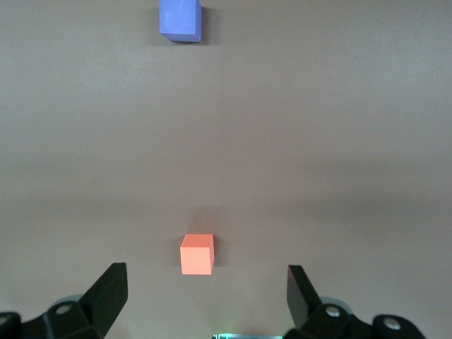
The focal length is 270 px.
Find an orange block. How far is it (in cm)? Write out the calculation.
Position in the image: (196, 247)
Edge pixels: (197, 234), (197, 274)
Size in pixels = 274 - 234 = 40 px
Actual size ≈ 8.3 cm
Distance from the camera = focal length · actual size / size in pixels = 270 · 8.3 / 40 = 56.0 cm
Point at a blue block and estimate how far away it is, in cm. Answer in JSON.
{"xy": [179, 14], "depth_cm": 43.9}
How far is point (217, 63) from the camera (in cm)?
51.0
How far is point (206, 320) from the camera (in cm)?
66.2
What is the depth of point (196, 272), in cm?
56.2
